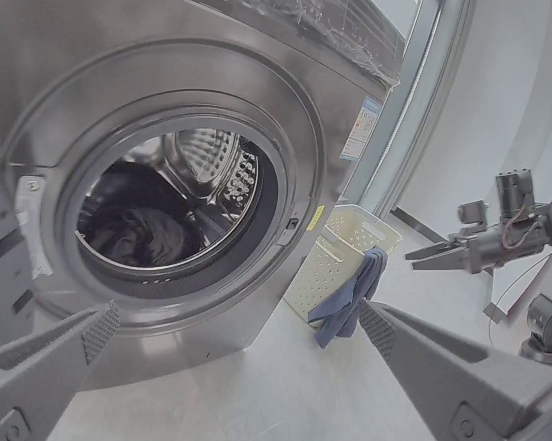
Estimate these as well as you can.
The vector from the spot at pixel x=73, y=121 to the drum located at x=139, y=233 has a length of 31.6cm.
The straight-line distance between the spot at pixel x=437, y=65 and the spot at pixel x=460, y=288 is 168.7cm.
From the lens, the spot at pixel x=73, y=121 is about 16.7cm away.
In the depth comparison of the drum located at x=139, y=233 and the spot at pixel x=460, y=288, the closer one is the drum located at x=139, y=233.
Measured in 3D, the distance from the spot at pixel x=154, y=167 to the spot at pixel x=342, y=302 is 63.2cm.
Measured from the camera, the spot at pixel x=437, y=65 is 166.6cm away.
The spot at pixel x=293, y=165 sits 37.6cm from the camera.
